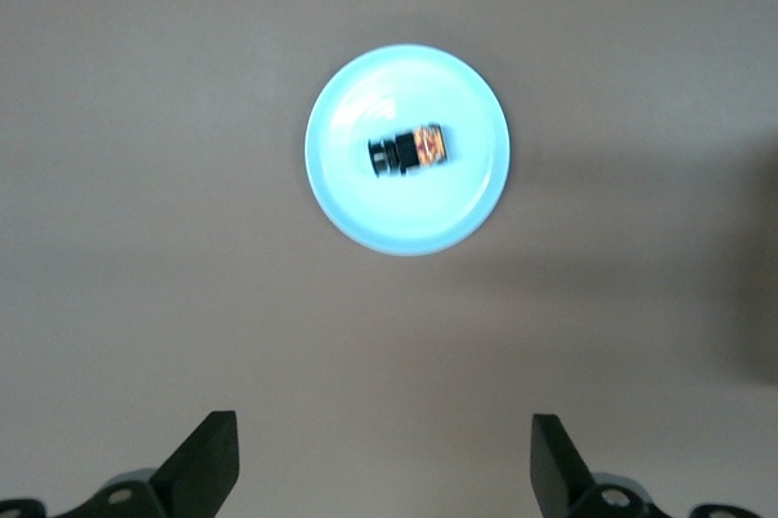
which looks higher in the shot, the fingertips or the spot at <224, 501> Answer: the fingertips
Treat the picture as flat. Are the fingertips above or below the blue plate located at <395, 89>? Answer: below
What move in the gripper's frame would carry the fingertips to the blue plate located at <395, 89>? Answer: 0.008 meters to the left, 0.183 meters up, 0.300 meters forward
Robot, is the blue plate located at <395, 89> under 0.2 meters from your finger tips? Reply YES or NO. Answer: NO
